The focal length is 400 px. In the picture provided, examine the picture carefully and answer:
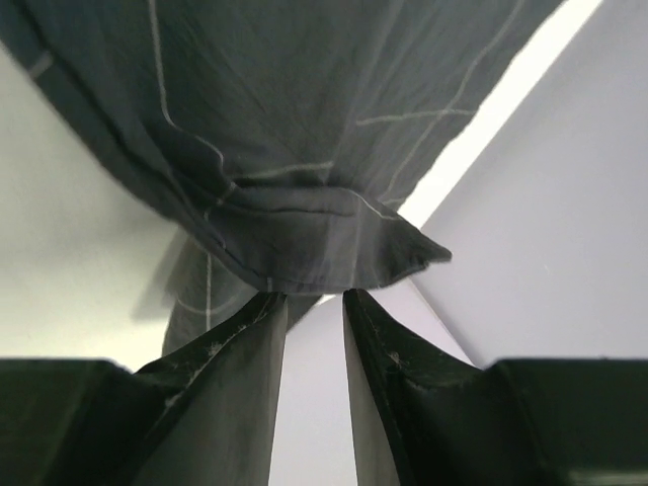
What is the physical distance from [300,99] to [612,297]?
33.4cm

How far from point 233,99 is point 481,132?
0.755 feet

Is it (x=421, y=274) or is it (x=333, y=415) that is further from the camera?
(x=421, y=274)

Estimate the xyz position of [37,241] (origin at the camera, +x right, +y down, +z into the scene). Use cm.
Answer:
(-9.7, 0.1, 13.5)

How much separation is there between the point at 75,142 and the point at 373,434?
0.363ft

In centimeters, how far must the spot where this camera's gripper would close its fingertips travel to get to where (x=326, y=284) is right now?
2.2

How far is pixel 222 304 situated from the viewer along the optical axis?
17.3 cm

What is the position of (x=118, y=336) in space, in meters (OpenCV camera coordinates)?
(-0.118, 0.057, 0.231)

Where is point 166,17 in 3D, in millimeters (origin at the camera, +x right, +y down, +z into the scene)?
(-37, -53, 94)

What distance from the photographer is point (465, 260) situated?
17.96 inches

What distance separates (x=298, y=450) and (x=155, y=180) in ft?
1.235

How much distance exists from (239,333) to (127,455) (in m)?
0.054

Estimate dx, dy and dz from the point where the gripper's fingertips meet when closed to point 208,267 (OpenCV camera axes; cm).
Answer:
(-4.4, -0.7, 1.5)

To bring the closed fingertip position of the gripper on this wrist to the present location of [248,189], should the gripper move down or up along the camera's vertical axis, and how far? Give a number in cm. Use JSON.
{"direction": "up", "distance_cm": 3.6}

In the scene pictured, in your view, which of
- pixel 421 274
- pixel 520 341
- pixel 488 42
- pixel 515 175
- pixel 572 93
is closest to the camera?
pixel 488 42

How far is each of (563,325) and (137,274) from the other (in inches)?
14.99

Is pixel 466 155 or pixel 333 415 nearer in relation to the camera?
pixel 466 155

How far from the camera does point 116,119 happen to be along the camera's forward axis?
3.92 inches

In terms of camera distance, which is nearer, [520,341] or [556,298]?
[556,298]

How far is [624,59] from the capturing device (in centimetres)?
26.8

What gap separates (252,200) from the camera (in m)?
0.138

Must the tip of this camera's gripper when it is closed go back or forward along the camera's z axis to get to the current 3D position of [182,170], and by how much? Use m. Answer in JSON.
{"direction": "back", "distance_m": 0.025}

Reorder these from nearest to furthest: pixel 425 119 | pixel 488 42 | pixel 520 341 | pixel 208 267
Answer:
1. pixel 208 267
2. pixel 488 42
3. pixel 425 119
4. pixel 520 341

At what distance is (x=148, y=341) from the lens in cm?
26.2

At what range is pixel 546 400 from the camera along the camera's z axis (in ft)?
0.101

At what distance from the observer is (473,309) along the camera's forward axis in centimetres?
47.6

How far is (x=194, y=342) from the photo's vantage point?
8.6 centimetres
